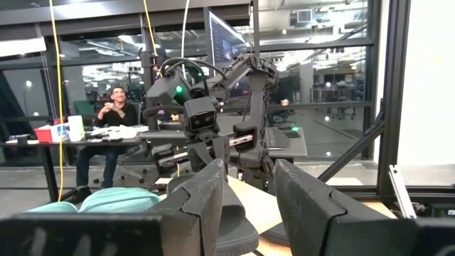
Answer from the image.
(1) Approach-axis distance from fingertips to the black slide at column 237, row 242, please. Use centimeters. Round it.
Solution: 10 cm
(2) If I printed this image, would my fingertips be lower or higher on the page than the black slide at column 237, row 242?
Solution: higher
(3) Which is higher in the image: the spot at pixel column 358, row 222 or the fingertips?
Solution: the fingertips
